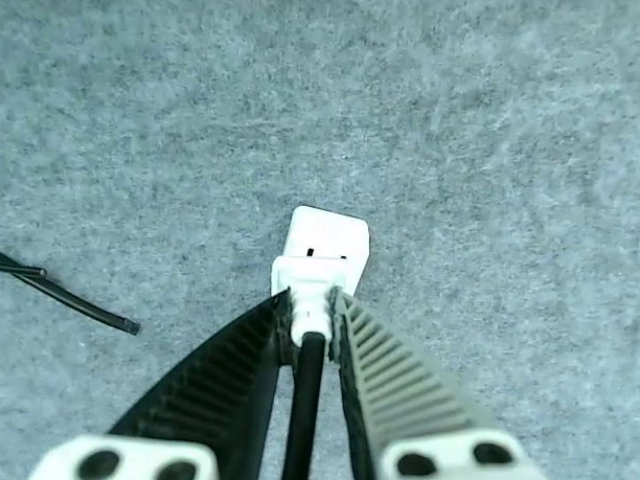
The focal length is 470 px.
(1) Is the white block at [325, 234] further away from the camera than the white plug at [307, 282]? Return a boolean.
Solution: true
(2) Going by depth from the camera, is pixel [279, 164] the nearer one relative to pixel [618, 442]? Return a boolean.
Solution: true
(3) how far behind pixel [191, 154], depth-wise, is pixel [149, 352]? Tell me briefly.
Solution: Pixel [149, 352] is farther by 46 mm.
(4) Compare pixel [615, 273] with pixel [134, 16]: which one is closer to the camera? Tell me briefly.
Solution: Pixel [134, 16] is closer to the camera.
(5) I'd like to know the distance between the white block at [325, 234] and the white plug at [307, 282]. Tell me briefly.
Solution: About 28 mm, straight-line.
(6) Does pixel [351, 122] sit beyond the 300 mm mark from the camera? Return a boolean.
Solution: false
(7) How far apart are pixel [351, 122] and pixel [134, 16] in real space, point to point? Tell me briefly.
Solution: 79 mm
